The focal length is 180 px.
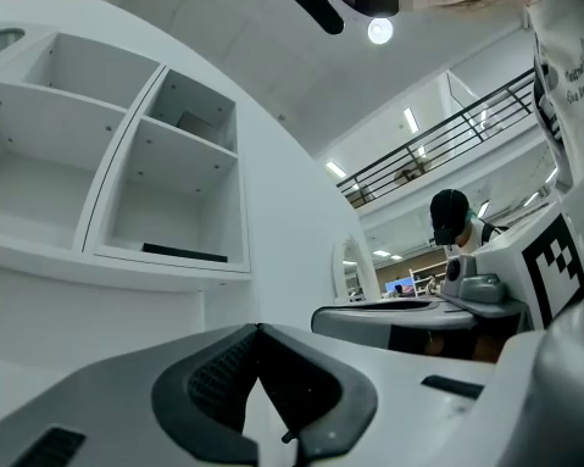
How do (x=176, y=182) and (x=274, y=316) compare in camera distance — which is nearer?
(x=176, y=182)

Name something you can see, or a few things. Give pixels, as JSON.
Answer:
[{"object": "shelf", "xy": [120, 163]}]

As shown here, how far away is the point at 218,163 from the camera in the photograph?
18.82 inches

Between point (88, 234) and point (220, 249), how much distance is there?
32.2 centimetres

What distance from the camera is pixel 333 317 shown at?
5.13 inches

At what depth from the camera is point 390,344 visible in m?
0.098

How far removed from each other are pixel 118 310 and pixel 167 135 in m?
0.472

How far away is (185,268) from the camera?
0.288m

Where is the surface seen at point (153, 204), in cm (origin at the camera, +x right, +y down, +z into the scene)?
(-45.9, -10.2, 50.3)

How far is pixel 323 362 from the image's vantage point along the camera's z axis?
0.209 ft

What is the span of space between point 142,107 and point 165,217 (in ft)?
1.136

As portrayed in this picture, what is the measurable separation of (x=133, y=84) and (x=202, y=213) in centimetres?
58.0

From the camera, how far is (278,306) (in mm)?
776

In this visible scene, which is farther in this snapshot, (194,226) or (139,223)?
(194,226)

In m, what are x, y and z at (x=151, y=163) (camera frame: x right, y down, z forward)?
(-0.385, -0.201, 0.406)

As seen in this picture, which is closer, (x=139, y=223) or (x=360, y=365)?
(x=360, y=365)

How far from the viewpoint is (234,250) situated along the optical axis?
42.9 cm

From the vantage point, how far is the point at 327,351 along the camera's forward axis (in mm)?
71
